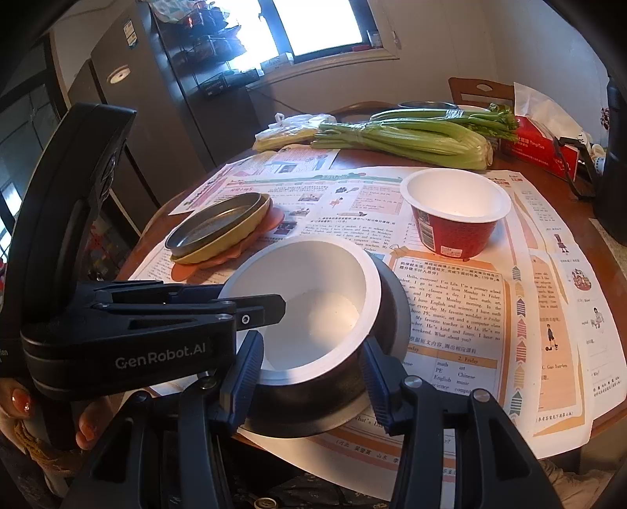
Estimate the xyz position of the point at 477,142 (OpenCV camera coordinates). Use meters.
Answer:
(0.251, -0.198, 0.257)

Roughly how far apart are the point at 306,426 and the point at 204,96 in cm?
126.0

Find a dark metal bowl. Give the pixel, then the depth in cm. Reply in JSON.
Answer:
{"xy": [388, 309], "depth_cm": 13.0}

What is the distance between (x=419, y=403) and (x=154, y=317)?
9.6 cm

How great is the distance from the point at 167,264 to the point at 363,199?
0.309 m

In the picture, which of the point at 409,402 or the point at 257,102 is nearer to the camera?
the point at 409,402

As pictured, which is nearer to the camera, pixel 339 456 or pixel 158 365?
pixel 158 365

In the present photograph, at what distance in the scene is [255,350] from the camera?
0.103 meters

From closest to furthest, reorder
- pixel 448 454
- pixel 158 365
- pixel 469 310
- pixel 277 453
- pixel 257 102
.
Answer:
1. pixel 158 365
2. pixel 448 454
3. pixel 277 453
4. pixel 469 310
5. pixel 257 102

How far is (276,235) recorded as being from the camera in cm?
29.7

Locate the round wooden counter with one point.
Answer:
(587, 243)

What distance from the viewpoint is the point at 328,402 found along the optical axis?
0.108 metres

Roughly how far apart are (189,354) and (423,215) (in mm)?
191

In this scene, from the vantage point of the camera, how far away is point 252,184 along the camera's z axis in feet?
1.461

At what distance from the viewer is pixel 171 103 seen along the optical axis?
2.269ft

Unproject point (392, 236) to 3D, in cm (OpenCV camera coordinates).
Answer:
(8.5, -3.9, 23.7)

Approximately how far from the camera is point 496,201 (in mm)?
169

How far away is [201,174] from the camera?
3.111 ft

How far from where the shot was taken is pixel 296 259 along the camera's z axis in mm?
179
